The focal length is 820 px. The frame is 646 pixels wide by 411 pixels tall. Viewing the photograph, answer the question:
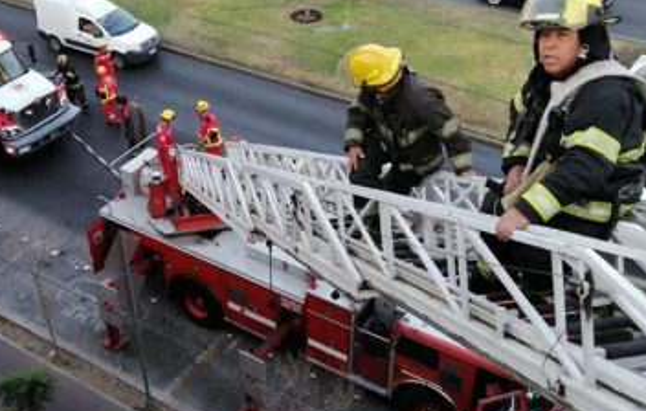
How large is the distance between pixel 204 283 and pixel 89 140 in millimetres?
7154

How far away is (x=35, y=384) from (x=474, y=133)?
37.8ft

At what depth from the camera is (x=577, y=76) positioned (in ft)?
18.6

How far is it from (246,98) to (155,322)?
787 cm

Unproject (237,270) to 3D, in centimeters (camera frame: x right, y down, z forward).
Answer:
(-129, 98, 1229)

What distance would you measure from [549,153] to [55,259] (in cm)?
1122

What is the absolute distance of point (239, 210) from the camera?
423 inches

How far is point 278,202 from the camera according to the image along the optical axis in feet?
31.2

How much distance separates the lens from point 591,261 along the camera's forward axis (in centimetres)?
565

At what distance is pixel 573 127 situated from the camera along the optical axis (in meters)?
5.52

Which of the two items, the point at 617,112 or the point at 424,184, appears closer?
the point at 617,112

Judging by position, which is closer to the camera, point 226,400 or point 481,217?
point 481,217

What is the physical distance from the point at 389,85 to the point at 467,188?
2.17m

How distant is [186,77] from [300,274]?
1031cm

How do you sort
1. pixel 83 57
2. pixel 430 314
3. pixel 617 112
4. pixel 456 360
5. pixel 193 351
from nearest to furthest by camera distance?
pixel 617 112, pixel 430 314, pixel 456 360, pixel 193 351, pixel 83 57

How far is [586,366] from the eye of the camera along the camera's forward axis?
6157 mm

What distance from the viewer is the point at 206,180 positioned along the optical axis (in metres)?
11.6

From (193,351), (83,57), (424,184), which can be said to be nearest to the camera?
(424,184)

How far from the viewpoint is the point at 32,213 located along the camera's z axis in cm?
1615

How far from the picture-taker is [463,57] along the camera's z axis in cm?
2159

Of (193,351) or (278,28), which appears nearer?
(193,351)

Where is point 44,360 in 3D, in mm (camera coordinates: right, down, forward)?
(-4425, 2467, 12848)

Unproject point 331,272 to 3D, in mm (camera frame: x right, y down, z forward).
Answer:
(83, 710, 8709)
